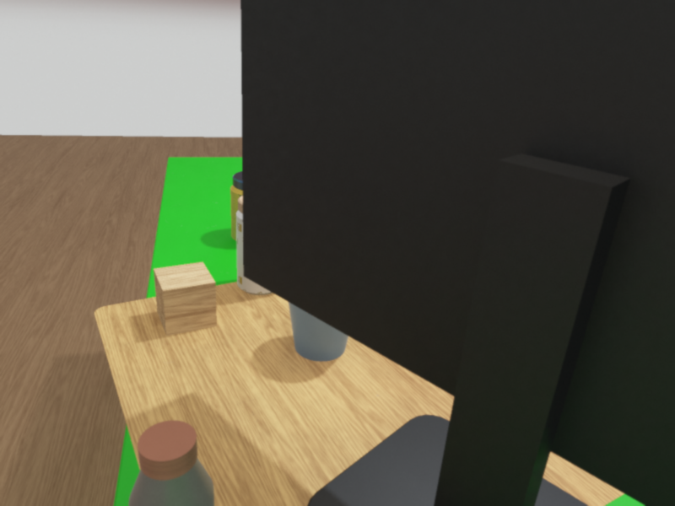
Checking: how far is pixel <599, 459> from my camera right now? Its depth is about 301 millimeters.
Estimate the true distance between pixel <76, 280> and the block located at <186, 298>. About 1889 millimeters.
What's the camera depth reading for the block located at <186, 298>? The block located at <186, 298> sits about 595 millimeters away.
Looking at this photo, what's the depth of pixel <466, 438>? Maybe 330 millimeters.
